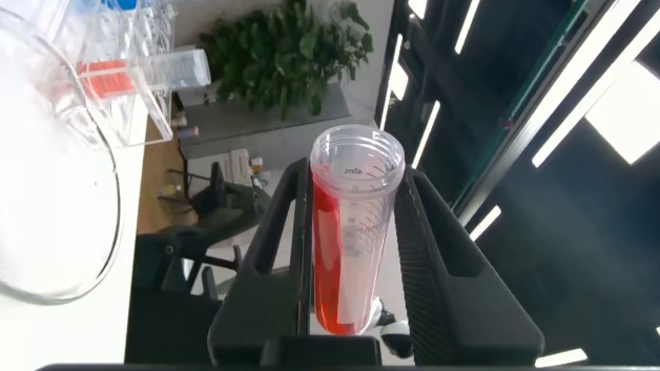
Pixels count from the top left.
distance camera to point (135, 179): 0.39 m.
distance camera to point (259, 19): 2.82 m.
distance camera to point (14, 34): 0.24 m.
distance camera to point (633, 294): 3.08 m.
